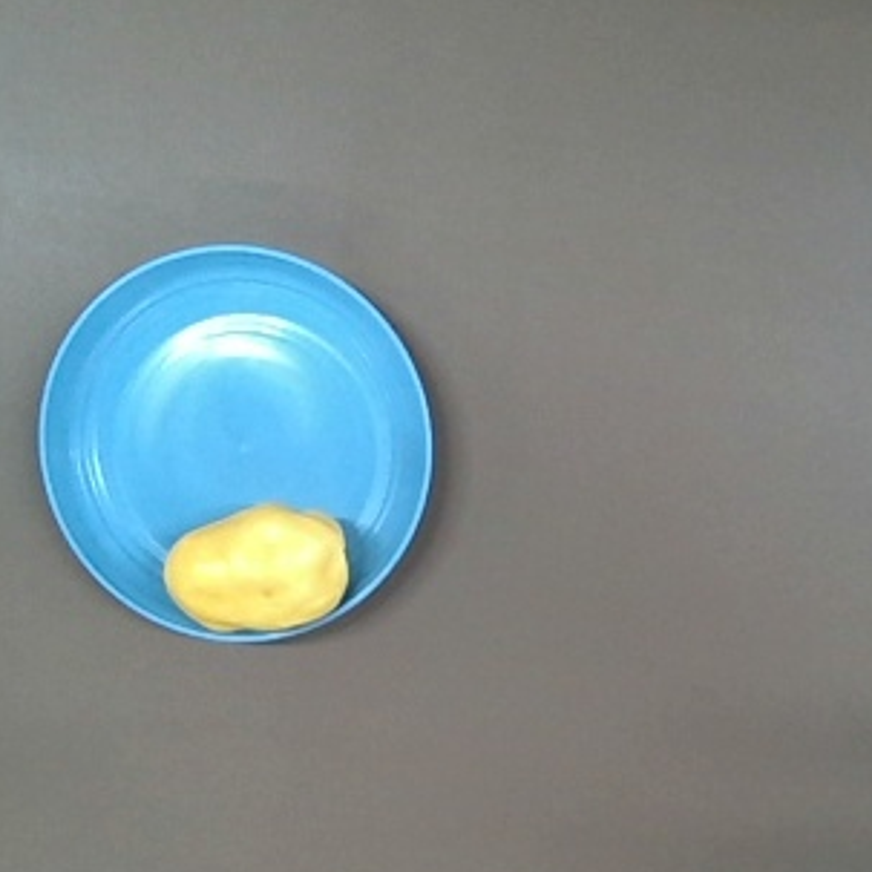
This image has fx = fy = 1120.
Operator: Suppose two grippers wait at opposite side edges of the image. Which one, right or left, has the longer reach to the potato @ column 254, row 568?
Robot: Right
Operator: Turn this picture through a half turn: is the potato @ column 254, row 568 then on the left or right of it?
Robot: Right
